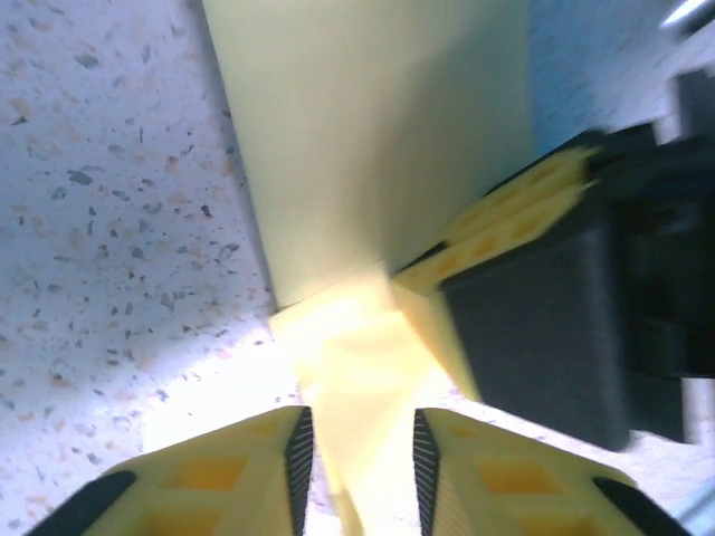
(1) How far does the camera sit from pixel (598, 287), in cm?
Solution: The camera is 7.9cm from pixel (598, 287).
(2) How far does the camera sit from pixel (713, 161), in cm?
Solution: The camera is 7.1cm from pixel (713, 161).
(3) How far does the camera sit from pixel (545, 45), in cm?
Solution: The camera is 14.1cm from pixel (545, 45).
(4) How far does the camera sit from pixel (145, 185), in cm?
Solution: The camera is 10.8cm from pixel (145, 185).
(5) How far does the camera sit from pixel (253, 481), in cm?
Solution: The camera is 6.0cm from pixel (253, 481).
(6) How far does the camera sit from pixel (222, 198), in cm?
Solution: The camera is 11.5cm from pixel (222, 198).
